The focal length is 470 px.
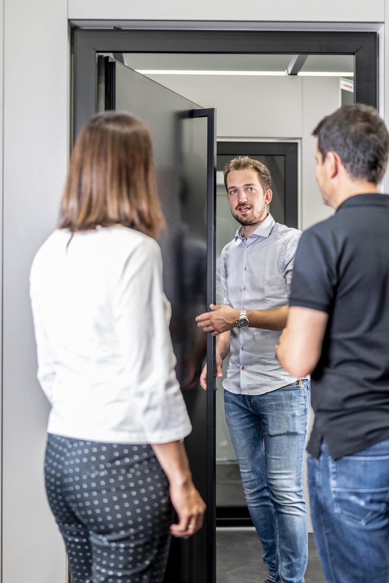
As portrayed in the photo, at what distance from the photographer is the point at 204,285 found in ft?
5.93

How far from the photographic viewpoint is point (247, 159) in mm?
2152

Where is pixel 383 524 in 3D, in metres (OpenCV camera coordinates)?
(0.39, 0.49, 0.99)

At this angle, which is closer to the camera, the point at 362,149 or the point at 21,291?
the point at 362,149

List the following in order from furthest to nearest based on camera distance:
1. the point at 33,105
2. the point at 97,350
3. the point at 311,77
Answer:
the point at 311,77 > the point at 33,105 > the point at 97,350

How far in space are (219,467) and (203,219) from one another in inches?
71.4

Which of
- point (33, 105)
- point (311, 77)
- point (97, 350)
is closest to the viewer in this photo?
point (97, 350)

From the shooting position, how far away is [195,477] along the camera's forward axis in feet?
5.90

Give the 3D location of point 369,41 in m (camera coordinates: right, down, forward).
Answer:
(0.61, -0.87, 1.65)

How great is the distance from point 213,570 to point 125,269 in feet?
4.47

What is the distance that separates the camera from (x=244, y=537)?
8.84ft

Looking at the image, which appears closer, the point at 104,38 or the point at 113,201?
the point at 113,201

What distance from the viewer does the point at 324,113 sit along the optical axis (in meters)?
2.73

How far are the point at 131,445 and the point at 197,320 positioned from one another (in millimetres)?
890

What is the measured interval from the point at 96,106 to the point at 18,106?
251 millimetres

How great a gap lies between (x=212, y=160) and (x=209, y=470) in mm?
1138

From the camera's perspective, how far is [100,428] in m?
0.90

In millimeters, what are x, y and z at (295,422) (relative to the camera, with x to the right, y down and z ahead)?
(395, 515, 1855)

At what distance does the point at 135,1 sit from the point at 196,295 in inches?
40.2

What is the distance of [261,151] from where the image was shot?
2787 millimetres

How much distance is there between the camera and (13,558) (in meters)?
1.54

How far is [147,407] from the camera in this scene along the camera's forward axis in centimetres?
89

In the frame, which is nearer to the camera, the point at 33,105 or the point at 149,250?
the point at 149,250
